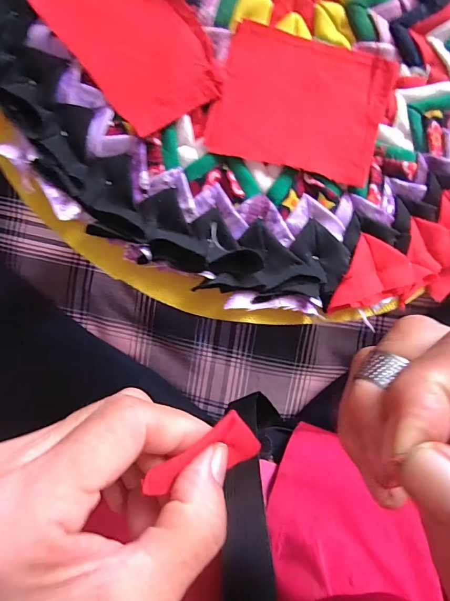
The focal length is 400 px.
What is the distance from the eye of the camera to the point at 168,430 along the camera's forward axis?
144 mm

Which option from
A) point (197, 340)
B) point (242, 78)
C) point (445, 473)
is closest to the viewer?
point (445, 473)

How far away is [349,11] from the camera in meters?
0.17

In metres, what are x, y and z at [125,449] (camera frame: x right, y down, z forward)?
(-0.032, 0.048, 0.128)

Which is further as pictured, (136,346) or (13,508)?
(136,346)

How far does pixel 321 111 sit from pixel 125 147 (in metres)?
0.09

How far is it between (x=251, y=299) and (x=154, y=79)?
9.9 centimetres

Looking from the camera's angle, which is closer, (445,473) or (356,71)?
(445,473)

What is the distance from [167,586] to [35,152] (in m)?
0.16

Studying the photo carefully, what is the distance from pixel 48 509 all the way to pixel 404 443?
0.10m

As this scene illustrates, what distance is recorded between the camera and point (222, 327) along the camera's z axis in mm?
423

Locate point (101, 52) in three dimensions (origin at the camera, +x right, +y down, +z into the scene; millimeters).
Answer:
(-50, -100, 160)

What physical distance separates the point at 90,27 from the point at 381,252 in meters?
0.15

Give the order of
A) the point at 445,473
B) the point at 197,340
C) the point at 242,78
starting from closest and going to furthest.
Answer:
the point at 445,473, the point at 242,78, the point at 197,340

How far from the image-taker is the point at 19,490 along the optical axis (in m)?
0.11

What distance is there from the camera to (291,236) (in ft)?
0.57

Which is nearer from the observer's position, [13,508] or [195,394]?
[13,508]

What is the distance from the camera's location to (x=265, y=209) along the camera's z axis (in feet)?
0.56

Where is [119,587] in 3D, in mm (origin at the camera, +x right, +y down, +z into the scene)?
(-32, 86, 119)

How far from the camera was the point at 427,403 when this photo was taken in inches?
4.32

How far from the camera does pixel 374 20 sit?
17.0cm

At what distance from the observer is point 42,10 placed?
15.5 centimetres

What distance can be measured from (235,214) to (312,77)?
6.6 centimetres
